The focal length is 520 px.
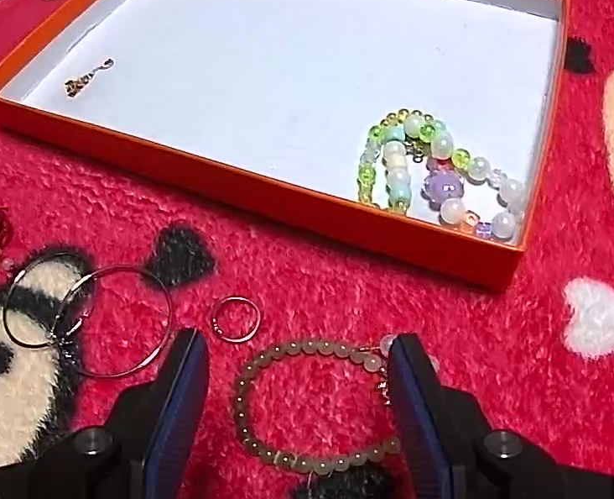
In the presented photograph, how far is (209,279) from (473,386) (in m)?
0.105

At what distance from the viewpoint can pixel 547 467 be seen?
77 millimetres

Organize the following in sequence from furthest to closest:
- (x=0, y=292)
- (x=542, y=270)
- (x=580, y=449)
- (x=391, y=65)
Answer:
(x=391, y=65) > (x=0, y=292) > (x=542, y=270) > (x=580, y=449)

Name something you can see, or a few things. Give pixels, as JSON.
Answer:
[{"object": "pale beaded bracelet", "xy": [313, 407]}]

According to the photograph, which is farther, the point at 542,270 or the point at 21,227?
the point at 21,227

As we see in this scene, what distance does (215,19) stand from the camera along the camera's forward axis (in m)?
0.295

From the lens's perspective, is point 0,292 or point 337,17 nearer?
point 0,292

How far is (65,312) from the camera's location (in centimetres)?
19.3

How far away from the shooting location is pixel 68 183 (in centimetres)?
23.7

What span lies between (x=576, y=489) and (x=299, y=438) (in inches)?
3.87

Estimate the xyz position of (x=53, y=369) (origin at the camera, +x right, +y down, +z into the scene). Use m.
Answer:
(-0.098, 0.048, 0.179)

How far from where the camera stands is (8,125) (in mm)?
262

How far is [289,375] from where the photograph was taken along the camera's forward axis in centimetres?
17.1

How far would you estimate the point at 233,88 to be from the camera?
0.254m

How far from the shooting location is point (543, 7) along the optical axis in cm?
25.0

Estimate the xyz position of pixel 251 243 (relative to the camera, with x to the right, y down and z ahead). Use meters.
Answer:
(-0.022, -0.002, 0.204)

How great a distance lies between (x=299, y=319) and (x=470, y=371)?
0.063 m

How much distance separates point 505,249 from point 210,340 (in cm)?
10.6
